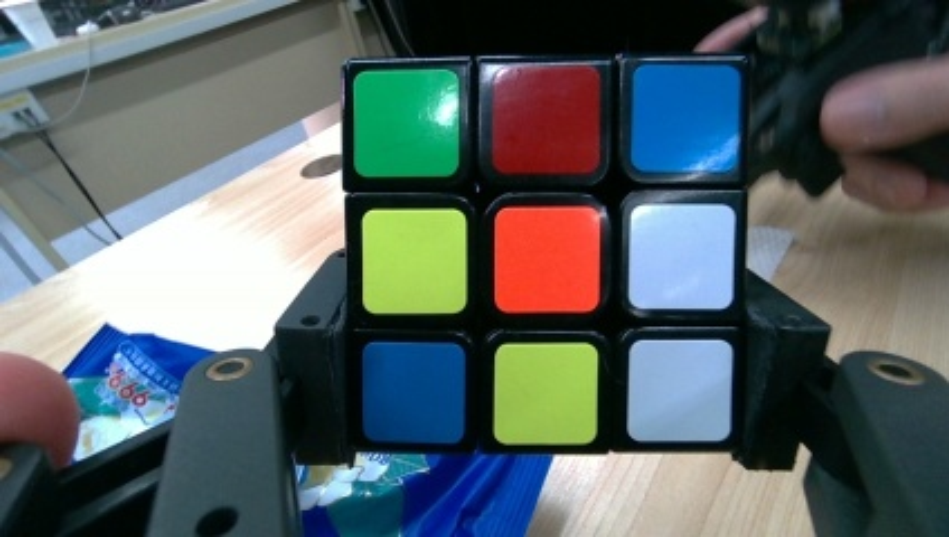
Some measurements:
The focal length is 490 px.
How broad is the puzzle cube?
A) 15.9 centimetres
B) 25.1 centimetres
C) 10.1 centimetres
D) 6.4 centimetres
D)
